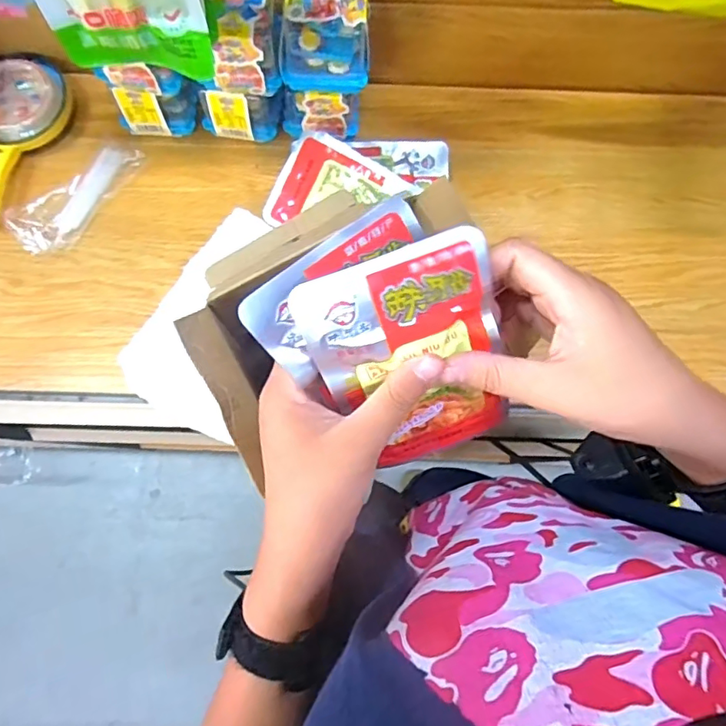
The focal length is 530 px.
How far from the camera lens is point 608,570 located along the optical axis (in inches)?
9.12

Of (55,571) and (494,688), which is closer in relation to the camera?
(494,688)

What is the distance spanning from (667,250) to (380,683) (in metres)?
0.46

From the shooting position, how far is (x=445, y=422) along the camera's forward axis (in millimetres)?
302

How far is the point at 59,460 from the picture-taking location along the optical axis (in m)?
1.25

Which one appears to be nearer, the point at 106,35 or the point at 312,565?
the point at 312,565

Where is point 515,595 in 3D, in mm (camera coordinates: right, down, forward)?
(64, 97, 227)

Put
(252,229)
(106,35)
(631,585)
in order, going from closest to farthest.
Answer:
(631,585) < (106,35) < (252,229)

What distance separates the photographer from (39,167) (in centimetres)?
48.5

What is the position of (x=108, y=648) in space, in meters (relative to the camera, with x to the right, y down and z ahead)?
(-0.594, 0.664, 1.248)

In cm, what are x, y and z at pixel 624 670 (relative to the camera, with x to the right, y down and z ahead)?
(8.9, 10.5, 18.6)

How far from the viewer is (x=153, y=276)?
1.551 ft

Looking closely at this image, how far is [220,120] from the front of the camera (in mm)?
467

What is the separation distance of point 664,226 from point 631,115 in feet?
0.37

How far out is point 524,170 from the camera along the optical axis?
50.1cm

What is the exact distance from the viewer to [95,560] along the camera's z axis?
50.67 inches

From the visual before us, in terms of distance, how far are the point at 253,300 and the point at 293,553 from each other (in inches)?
4.76

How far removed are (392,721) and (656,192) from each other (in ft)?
1.63

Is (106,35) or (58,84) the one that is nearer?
(106,35)

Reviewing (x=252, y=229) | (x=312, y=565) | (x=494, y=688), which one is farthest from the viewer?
(x=252, y=229)

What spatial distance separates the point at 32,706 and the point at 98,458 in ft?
1.82

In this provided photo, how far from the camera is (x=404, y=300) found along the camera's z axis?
0.24 metres

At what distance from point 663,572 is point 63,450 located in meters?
1.33
